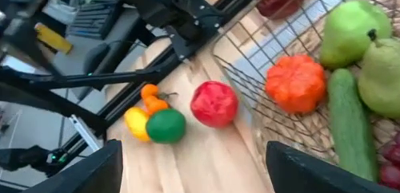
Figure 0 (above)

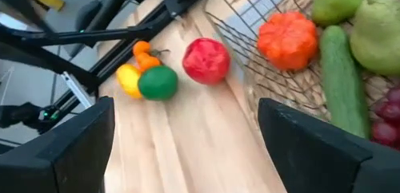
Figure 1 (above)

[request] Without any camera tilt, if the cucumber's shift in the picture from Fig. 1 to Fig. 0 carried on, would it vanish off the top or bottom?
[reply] Bottom
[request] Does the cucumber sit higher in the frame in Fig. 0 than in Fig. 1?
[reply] No
